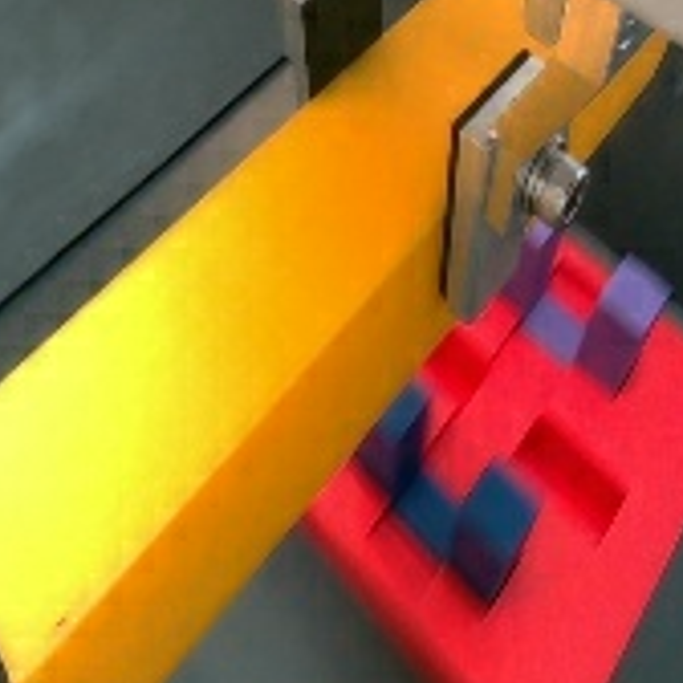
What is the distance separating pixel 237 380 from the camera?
122 mm

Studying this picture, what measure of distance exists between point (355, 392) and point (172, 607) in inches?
2.04

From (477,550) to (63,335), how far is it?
236mm

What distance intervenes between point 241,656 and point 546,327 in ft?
0.837

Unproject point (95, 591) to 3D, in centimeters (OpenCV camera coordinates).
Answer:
(-4.0, 3.1, 10.6)

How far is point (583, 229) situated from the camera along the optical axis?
1.693 ft

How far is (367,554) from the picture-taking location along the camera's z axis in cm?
35.6

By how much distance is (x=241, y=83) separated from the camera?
0.593 meters

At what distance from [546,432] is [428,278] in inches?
11.08

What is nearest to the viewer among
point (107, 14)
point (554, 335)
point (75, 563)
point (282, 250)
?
point (75, 563)

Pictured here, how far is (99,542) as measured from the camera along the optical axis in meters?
0.109

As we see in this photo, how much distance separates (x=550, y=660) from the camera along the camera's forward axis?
1.079ft

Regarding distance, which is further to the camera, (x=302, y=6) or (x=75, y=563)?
(x=302, y=6)

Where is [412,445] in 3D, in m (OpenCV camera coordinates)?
(0.040, 0.043, 0.348)

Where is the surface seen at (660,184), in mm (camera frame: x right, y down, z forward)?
(229, -84, 444)

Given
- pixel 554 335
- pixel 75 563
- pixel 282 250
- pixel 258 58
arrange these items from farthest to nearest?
pixel 258 58 > pixel 554 335 > pixel 282 250 > pixel 75 563

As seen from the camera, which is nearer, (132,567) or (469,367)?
(132,567)

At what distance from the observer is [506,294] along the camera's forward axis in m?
0.424

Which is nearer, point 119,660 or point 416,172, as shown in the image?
point 119,660

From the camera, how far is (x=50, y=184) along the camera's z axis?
1.688 ft

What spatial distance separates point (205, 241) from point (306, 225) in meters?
0.022

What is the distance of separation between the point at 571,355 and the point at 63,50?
428 mm

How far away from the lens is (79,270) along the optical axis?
20.35 inches
